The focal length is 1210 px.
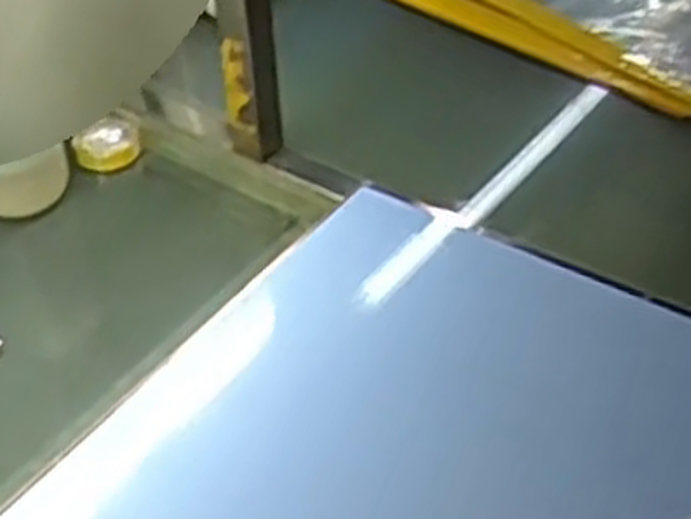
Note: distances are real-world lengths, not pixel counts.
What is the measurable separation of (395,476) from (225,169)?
29.5 cm

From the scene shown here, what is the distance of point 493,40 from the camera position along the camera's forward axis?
116.6 cm

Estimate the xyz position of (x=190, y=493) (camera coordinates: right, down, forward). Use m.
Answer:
(-0.111, 0.168, 0.865)

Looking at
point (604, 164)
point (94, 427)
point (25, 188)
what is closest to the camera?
point (94, 427)

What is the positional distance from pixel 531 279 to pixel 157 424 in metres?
0.286

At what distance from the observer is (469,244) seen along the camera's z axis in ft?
2.981

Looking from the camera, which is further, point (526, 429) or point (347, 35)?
point (347, 35)

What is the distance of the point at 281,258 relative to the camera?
2.921ft

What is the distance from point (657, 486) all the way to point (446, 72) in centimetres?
52.2

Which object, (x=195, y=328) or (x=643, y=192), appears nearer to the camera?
(x=195, y=328)

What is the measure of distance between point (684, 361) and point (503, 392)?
12.8 cm

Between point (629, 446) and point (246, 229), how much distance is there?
13.47 inches

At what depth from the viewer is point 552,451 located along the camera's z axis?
867 millimetres

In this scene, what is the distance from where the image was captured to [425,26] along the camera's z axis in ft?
3.969

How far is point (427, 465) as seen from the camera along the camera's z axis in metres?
0.880

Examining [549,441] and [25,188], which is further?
[25,188]

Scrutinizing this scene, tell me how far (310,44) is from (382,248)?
0.427 meters

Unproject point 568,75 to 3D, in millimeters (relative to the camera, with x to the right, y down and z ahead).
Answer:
(208, -171, 1134)

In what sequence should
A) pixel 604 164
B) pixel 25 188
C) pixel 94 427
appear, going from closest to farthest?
pixel 94 427 → pixel 25 188 → pixel 604 164

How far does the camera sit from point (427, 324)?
0.883 meters

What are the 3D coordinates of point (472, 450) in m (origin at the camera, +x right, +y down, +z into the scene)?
(0.093, 0.139, 0.875)

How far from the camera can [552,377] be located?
0.849m

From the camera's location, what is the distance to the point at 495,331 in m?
0.857
